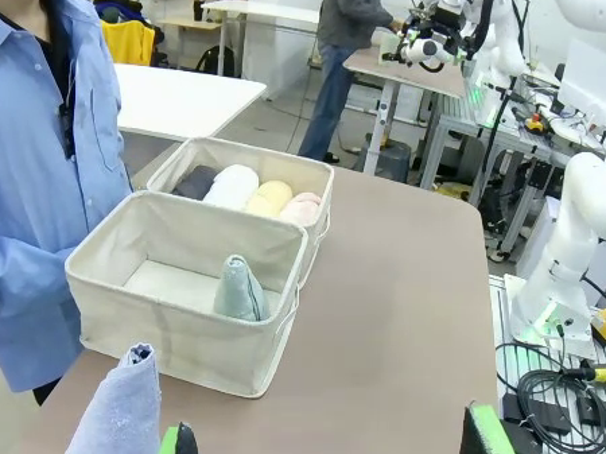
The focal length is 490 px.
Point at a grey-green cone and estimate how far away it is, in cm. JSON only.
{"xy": [241, 290], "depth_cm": 54.4}
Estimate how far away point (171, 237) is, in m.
0.765
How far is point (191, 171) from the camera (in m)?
0.902
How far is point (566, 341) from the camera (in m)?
0.954
